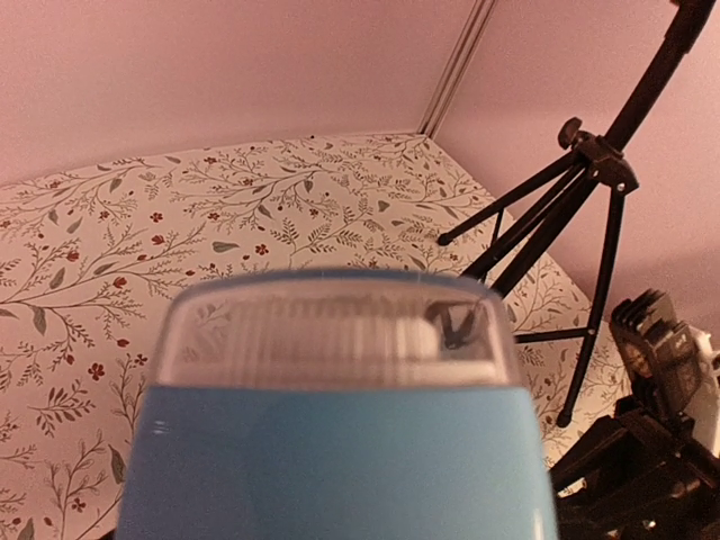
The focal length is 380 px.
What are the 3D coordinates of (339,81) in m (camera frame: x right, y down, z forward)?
(-0.031, -0.325, 0.628)

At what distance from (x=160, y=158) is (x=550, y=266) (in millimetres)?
676

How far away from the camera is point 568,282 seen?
2.026 ft

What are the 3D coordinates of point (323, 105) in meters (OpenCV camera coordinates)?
(-0.060, -0.287, 0.649)

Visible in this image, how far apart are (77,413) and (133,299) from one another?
133 millimetres

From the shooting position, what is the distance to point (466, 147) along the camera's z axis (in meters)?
0.799

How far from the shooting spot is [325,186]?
1.886ft

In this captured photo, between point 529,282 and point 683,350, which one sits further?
point 529,282

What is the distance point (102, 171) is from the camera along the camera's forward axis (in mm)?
450

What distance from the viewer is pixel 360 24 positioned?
21.75 inches

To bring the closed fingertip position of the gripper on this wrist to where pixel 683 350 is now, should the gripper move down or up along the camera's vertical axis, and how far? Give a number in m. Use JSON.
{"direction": "up", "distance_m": 0.018}

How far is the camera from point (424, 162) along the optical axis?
73.1 cm

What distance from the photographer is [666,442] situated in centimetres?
13.1

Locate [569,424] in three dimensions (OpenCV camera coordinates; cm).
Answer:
(27.2, 20.4, 40.9)

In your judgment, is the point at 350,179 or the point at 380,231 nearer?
the point at 380,231

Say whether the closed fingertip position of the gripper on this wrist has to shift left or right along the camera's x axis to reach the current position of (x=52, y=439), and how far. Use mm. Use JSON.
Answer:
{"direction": "left", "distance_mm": 259}

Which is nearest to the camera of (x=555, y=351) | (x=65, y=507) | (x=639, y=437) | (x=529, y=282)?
(x=639, y=437)

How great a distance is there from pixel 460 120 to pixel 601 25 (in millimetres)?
377

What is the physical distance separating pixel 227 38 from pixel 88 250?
33.8cm

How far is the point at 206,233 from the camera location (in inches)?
17.34

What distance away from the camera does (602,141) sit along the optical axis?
0.238 meters

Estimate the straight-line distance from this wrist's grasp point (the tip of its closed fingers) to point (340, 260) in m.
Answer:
0.390

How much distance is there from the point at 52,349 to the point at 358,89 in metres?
0.634

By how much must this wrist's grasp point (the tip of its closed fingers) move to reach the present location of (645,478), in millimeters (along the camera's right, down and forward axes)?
(132, 46, 28)

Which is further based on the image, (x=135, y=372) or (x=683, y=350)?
(x=135, y=372)

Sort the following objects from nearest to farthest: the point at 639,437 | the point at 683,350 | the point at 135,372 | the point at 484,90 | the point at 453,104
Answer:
the point at 683,350, the point at 639,437, the point at 135,372, the point at 484,90, the point at 453,104

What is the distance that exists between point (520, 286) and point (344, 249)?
0.283 m
